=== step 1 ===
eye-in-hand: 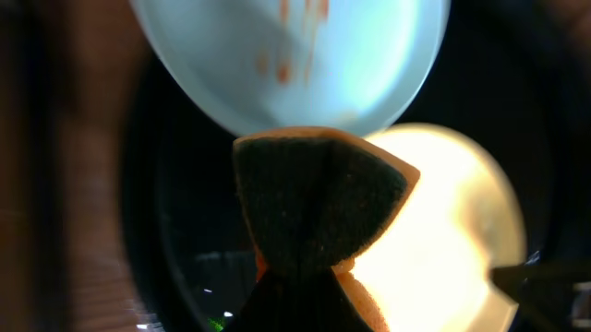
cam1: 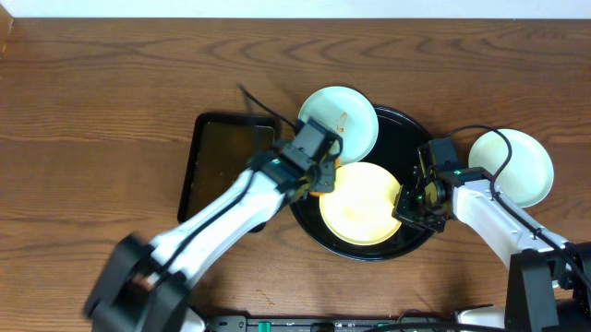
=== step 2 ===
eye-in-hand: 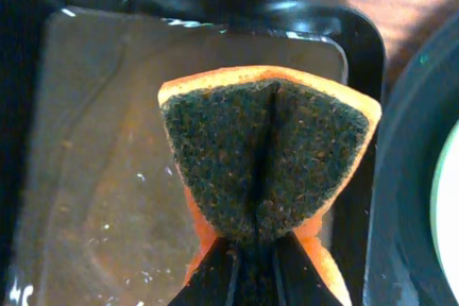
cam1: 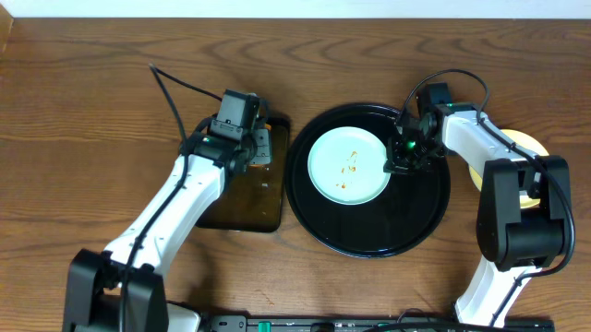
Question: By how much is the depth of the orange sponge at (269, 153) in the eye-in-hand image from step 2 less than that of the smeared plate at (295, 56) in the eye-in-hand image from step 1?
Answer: 0.096 m

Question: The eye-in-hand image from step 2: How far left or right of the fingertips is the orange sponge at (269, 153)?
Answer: 0.004 m to the right

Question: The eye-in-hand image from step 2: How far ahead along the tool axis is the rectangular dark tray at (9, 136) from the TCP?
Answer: about 0.075 m

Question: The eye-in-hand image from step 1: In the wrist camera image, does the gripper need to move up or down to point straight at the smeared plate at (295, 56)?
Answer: up

